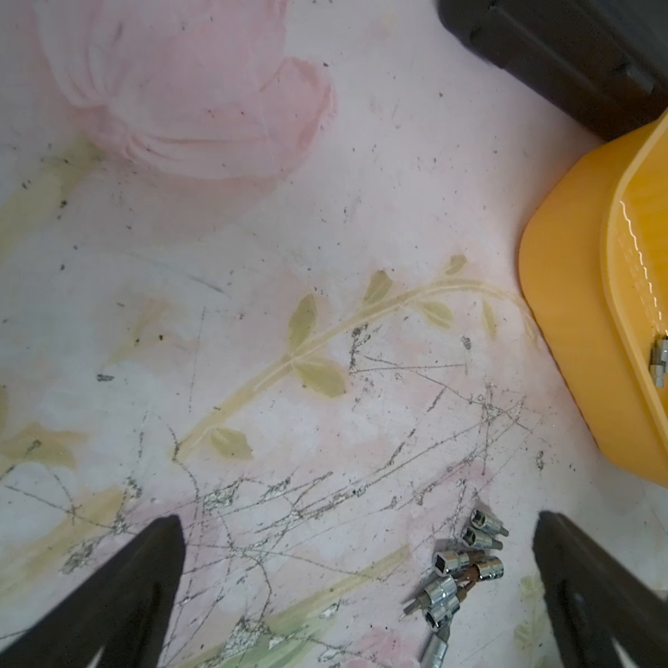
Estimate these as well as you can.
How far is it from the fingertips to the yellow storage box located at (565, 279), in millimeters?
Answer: 182 millimeters
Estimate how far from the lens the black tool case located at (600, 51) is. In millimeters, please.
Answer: 206 millimeters
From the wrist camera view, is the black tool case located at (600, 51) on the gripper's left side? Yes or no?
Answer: no
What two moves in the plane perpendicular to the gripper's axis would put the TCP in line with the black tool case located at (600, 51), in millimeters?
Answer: right by 133 millimeters, then up by 121 millimeters
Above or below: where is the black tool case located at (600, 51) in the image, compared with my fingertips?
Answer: above
